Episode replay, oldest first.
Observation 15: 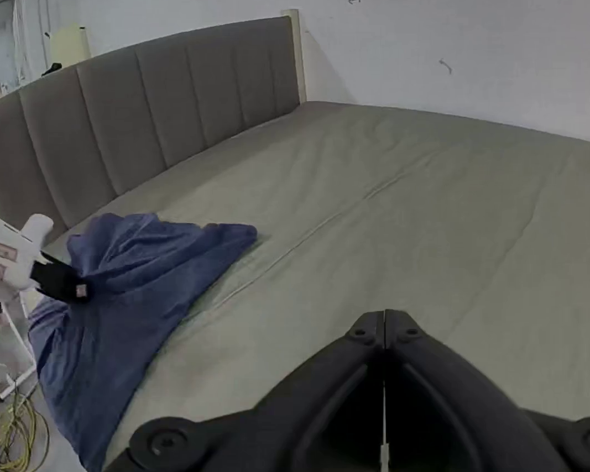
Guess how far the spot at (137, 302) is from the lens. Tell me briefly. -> I'd estimate 45.7 cm.
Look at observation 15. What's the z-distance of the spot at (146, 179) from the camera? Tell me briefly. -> 82.9 cm, roughly.
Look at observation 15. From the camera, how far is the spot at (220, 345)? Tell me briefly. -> Depth: 37.9 cm.
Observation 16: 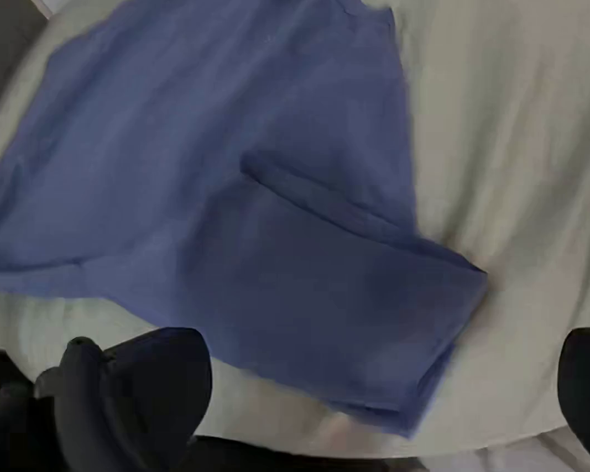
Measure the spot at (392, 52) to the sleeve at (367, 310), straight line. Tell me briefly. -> That's roughly 17.2 cm.
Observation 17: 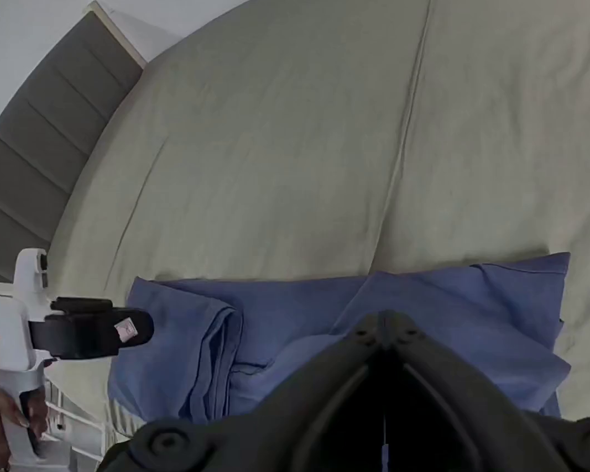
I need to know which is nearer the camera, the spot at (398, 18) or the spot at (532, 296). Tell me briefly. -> The spot at (532, 296), by the look of it.
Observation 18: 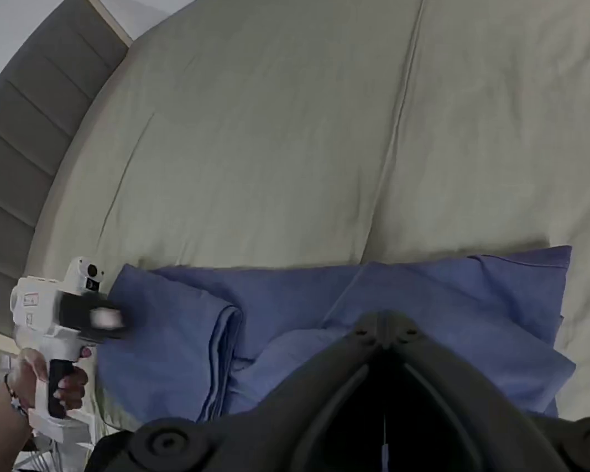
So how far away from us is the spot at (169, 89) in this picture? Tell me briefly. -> That's 57.7 cm.
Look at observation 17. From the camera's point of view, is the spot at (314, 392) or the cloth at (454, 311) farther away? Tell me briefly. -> My answer is the cloth at (454, 311).
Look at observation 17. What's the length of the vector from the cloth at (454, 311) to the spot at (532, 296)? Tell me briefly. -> It comes to 5.8 cm.
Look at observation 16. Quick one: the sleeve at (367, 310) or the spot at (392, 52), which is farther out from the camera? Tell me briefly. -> That's the spot at (392, 52).
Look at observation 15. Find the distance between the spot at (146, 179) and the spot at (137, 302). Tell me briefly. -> 47.9 cm or so.
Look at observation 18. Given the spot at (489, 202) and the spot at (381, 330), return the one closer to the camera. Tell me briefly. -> The spot at (381, 330), by the look of it.
